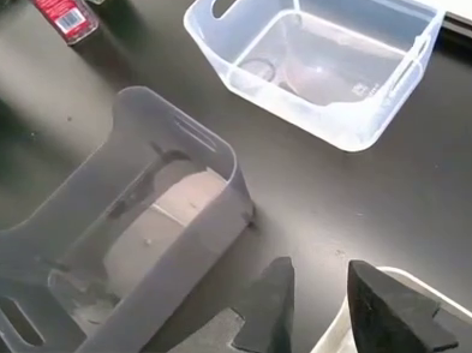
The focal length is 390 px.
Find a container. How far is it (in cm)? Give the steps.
Location: (79, 277)
Edge pixels: (60, 186), (177, 307)
Apparent size = sqrt((177 - 60)^2 + (307 - 186)^2) = 168 px
Actual size ≈ 14.2 cm
Distance = focal length * actual size / apparent size = 390 * 14.2 / 168 = 33.0 cm
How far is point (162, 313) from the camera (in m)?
0.313
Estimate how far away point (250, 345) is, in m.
0.061
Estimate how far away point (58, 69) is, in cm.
48.4
